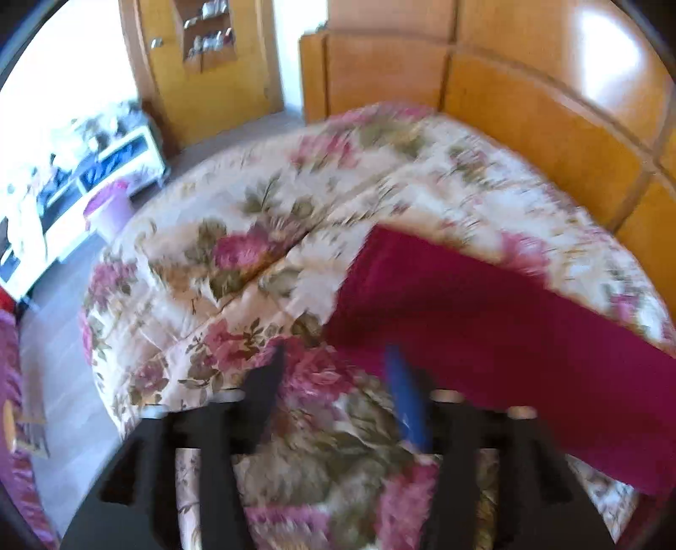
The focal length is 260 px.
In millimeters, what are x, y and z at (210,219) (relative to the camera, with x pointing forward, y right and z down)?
(213, -115, -57)

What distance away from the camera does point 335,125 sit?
297mm

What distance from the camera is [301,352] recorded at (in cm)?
15.6

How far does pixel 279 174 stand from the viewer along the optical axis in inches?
9.66

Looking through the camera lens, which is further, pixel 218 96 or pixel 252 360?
pixel 218 96

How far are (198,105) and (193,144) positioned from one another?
32.2 centimetres

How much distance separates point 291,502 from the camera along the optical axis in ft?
0.344

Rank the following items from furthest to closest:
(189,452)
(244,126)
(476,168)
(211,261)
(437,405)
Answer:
(244,126) > (476,168) > (211,261) > (189,452) > (437,405)

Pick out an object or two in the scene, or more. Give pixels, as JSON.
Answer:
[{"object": "wooden cupboard", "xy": [203, 63]}]

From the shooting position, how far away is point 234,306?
172 mm

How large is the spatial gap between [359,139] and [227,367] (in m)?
0.281

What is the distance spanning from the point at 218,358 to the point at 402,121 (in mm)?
366

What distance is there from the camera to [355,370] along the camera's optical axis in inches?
5.94

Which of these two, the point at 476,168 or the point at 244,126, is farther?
the point at 244,126

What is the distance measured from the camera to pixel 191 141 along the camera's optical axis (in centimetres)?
152.7

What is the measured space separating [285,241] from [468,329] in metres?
0.152

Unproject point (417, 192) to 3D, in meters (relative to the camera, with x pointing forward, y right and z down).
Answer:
(0.236, 0.079, -0.088)

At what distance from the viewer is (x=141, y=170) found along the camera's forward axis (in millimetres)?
1166
